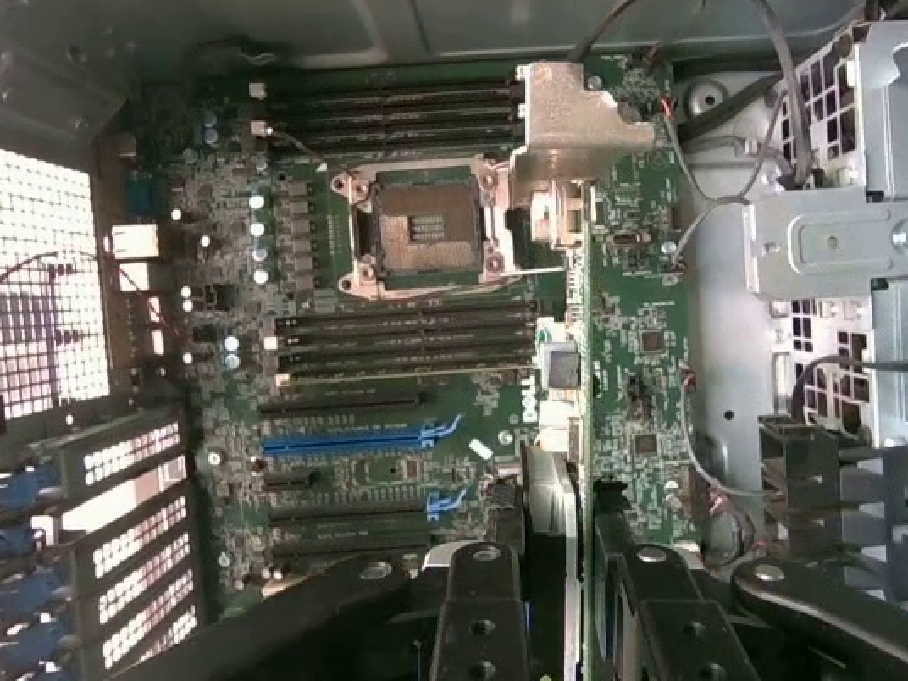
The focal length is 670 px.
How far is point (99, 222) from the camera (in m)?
0.34
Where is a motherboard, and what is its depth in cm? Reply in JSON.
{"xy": [390, 322], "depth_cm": 37.3}
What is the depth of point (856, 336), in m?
0.32
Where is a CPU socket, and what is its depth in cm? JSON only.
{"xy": [427, 232], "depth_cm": 37.1}
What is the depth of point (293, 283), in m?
0.37
